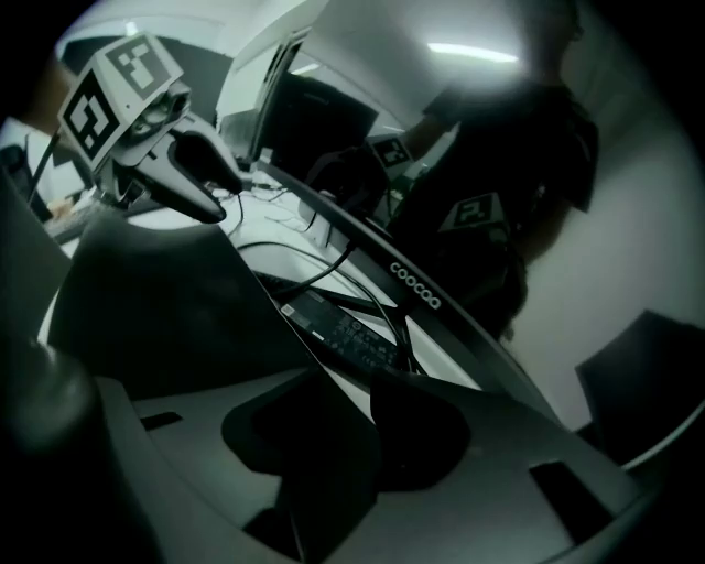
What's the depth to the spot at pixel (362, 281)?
Somewhere near 27.1 cm.
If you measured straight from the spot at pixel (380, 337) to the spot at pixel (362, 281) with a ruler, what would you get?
About 11.7 cm, straight-line.
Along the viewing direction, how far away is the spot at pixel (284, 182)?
It's 18.9 cm away.
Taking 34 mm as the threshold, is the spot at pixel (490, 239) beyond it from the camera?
yes
